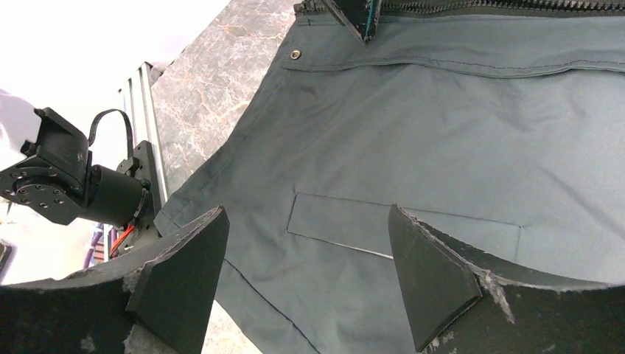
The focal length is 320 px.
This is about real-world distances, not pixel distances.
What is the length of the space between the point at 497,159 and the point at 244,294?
0.207 m

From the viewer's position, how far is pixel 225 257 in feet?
0.905

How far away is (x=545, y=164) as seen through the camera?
176 millimetres

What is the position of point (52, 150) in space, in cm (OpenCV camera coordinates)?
(-23.9, -2.6, 29.2)

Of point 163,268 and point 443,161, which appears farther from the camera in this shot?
point 443,161

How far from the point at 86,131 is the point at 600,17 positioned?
0.759m

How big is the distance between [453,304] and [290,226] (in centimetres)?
18.2

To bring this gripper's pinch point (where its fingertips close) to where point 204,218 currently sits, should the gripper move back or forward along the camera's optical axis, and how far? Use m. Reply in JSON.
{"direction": "back", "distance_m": 0.023}

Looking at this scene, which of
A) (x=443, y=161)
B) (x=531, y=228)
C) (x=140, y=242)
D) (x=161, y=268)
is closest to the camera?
(x=161, y=268)

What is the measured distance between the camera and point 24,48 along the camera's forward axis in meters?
0.503

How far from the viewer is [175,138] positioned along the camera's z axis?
1.399 feet

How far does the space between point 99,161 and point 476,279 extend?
1.963 feet

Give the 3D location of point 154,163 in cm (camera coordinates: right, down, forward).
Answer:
(-21.0, -2.0, 42.5)

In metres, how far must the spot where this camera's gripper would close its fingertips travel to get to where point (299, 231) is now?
0.103

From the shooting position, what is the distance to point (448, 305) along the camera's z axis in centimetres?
8.6

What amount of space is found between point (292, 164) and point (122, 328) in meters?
0.218

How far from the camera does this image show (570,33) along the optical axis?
0.193 m

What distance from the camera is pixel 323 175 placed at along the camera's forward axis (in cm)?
25.8

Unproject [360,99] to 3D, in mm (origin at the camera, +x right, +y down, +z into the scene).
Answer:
(41, -65, 266)

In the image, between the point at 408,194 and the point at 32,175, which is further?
the point at 32,175

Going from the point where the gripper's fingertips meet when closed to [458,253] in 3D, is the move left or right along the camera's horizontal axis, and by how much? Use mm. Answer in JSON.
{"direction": "right", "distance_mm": 44}

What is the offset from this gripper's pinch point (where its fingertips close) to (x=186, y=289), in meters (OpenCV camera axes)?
(-0.037, 0.018, -0.050)

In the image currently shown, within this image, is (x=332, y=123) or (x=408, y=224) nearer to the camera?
(x=408, y=224)

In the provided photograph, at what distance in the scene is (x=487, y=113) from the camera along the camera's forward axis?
0.204 m

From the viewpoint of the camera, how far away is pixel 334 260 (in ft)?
0.735

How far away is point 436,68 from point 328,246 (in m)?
0.154

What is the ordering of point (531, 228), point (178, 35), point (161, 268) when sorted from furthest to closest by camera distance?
point (178, 35) → point (531, 228) → point (161, 268)
